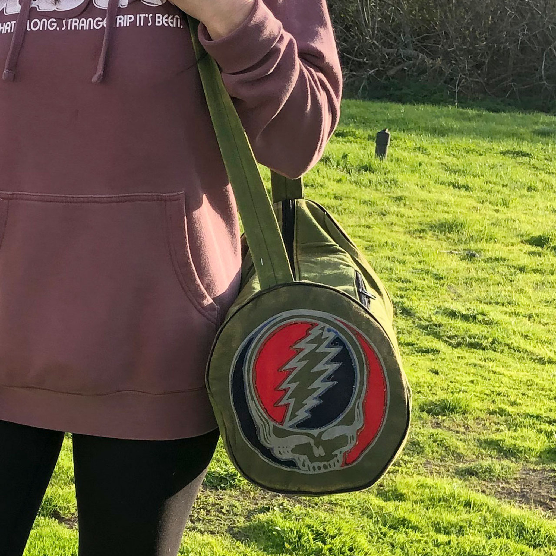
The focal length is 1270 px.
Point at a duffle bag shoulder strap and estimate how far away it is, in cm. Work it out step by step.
Location: (247, 174)
Edge pixels: (189, 16), (282, 283)
Span in pixels = √((282 − 189)² + (283 − 16)²) = 283 px
Actual span ≈ 31.7 cm
Depth = focal length × actual span ÷ span in pixels = 1270 × 31.7 ÷ 283 = 142.3 cm
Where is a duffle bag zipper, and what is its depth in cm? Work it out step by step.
Location: (289, 229)
Edge pixels: (287, 199), (293, 279)
Span in pixels = √((293 − 287)² + (279 − 199)²) = 80 px
Actual span ≈ 10.3 cm
Depth = focal length × actual span ÷ span in pixels = 1270 × 10.3 ÷ 80 = 163.5 cm
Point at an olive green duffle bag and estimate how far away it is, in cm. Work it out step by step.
Location: (301, 336)
Edge pixels: (194, 19), (338, 490)
Span in pixels = √((338 − 194)² + (490 − 19)²) = 493 px
Actual span ≈ 55.1 cm
Depth = focal length × actual span ÷ span in pixels = 1270 × 55.1 ÷ 493 = 141.9 cm
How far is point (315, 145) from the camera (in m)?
1.494
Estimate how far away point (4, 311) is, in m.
1.458
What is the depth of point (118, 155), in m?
1.415
